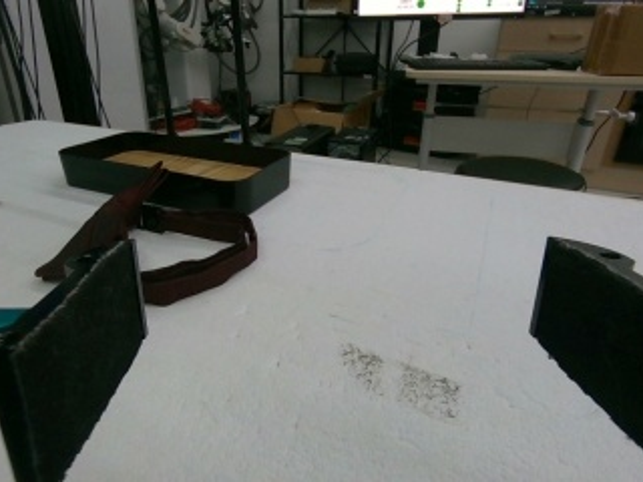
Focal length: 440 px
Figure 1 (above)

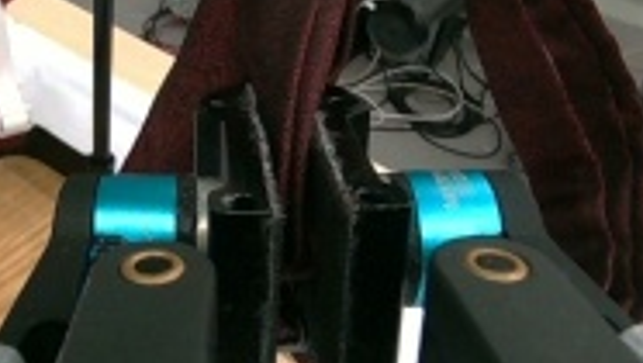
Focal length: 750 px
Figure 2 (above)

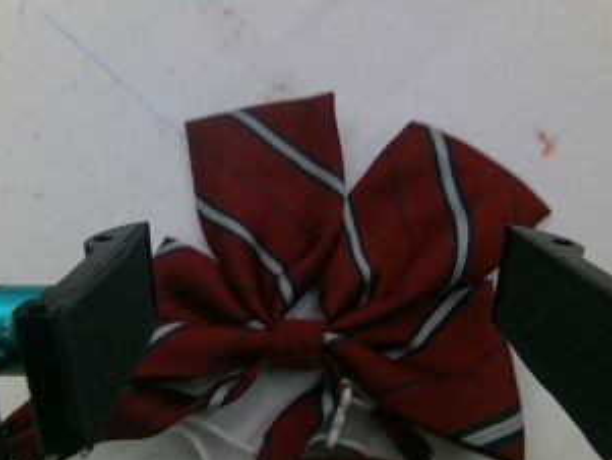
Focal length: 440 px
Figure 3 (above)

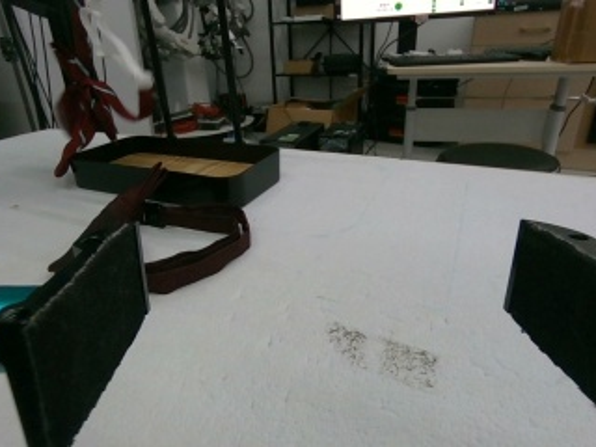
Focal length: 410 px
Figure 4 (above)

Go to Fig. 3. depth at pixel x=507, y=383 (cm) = 14
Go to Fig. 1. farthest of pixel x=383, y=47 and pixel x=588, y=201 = pixel x=383, y=47
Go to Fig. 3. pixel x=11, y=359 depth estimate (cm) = 7
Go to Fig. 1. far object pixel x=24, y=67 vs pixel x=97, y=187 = pixel x=24, y=67
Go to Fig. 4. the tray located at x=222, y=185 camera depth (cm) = 32
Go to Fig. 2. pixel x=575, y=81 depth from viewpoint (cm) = 16
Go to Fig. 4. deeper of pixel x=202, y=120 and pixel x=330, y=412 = pixel x=202, y=120
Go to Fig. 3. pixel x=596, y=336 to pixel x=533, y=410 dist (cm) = 8
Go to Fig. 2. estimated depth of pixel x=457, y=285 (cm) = 7
